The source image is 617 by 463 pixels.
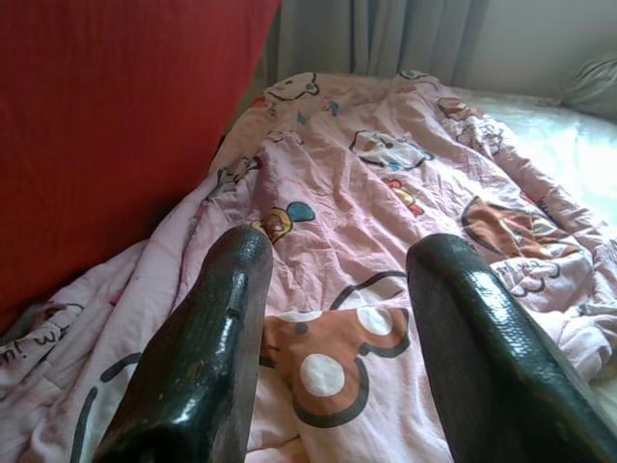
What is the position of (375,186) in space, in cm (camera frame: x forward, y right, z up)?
(70.1, 11.5, 8.1)

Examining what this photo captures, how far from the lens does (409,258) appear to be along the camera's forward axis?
0.106 metres

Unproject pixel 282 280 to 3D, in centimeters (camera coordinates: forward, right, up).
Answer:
(50.8, -3.9, -6.5)

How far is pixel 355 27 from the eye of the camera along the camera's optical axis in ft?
4.106

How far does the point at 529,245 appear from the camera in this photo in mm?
614

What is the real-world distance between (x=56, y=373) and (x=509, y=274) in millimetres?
531

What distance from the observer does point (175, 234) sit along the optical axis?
0.511 metres

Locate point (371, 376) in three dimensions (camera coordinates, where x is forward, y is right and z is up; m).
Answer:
(0.350, 0.054, -0.133)

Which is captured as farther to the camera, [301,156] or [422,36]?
[422,36]

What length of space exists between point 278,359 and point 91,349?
0.175m

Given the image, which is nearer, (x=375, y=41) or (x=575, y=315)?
(x=575, y=315)

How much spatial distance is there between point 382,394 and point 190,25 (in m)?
0.385

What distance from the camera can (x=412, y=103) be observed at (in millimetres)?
986

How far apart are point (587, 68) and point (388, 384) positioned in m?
1.322

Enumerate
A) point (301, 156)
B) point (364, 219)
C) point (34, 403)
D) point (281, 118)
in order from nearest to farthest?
point (34, 403)
point (364, 219)
point (301, 156)
point (281, 118)

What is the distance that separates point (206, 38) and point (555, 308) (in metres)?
0.531

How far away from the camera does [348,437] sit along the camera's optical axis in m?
0.307

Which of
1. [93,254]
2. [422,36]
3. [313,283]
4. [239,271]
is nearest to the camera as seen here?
[239,271]

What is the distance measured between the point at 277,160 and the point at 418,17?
0.866m

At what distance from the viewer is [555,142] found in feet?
3.325

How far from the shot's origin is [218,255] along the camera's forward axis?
0.283 feet

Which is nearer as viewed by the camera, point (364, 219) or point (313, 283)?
point (313, 283)

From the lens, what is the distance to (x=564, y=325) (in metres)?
0.398
